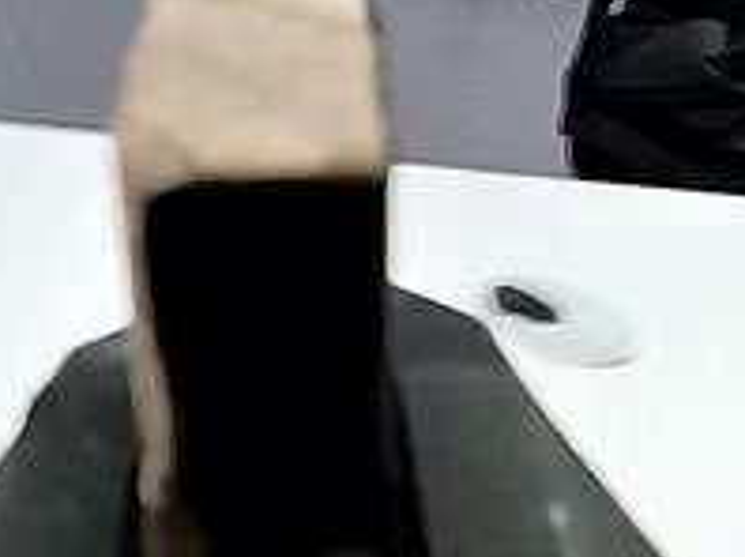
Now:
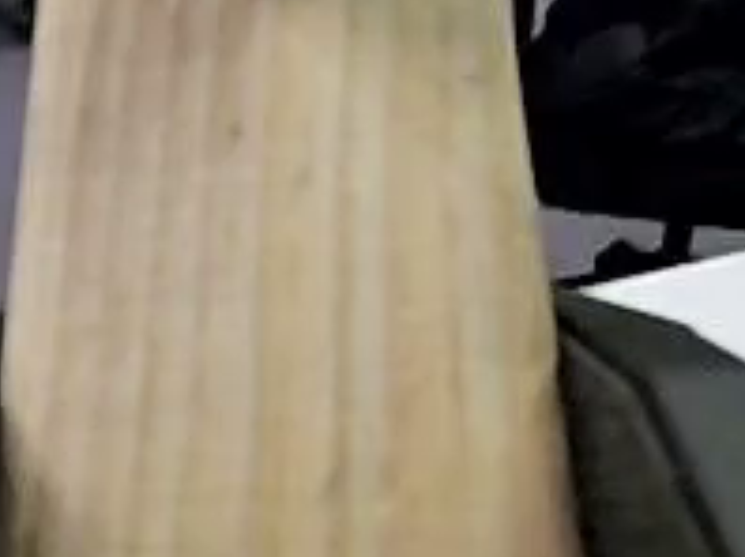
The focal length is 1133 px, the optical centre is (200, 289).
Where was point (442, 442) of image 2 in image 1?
moved
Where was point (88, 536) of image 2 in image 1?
moved
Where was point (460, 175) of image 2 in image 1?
moved
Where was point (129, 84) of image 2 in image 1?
moved
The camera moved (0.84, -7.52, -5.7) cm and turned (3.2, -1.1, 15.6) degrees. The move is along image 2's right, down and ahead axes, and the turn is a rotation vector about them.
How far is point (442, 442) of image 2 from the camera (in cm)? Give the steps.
Match in image 1: it moved, so can't triangulate
Depth ≈ 7.8 cm
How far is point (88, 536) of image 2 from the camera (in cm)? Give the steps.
Match in image 1: it moved, so can't triangulate
Depth ≈ 7.6 cm
